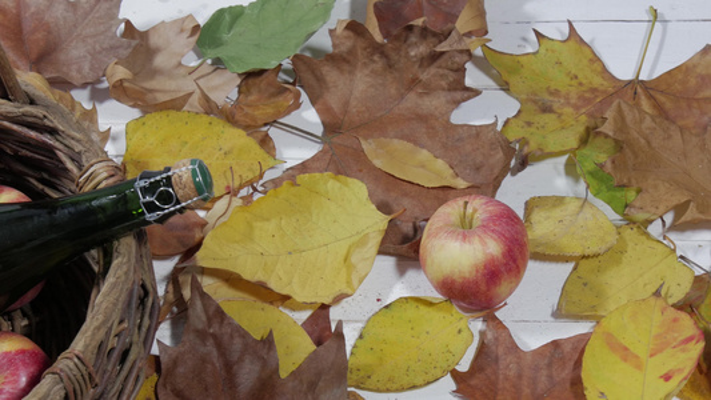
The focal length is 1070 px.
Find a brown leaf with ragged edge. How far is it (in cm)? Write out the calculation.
Pixel: (399, 112)
Edges: (332, 32), (490, 195)
Size in the image = sqrt((490 - 332)**2 + (195 - 32)**2) = 227 px
Real size ~ 15.7 cm
Distance from the camera = focal length * real size / size in the image = 1070 * 15.7 / 227 = 74.0 cm
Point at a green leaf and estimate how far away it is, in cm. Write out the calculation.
Pixel: (599, 175)
Edges: (590, 135), (623, 214)
Size in the image = sqrt((623 - 590)**2 + (214 - 135)**2) = 86 px
Real size ~ 5.9 cm
Distance from the camera = focal length * real size / size in the image = 1070 * 5.9 / 86 = 73.4 cm
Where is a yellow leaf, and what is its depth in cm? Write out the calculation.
Pixel: (302, 238)
Edges: (196, 255), (386, 226)
Size in the image = sqrt((386 - 196)**2 + (255 - 226)**2) = 192 px
Real size ~ 12.4 cm
Distance from the camera = focal length * real size / size in the image = 1070 * 12.4 / 192 = 69.1 cm
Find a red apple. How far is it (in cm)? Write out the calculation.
Pixel: (475, 251)
Edges: (467, 196), (482, 308)
Size in the image = sqrt((482 - 467)**2 + (308 - 196)**2) = 113 px
Real size ~ 7.1 cm
Distance from the camera = focal length * real size / size in the image = 1070 * 7.1 / 113 = 67.2 cm
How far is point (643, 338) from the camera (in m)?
0.656
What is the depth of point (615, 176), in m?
0.713
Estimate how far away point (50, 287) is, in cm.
66.6
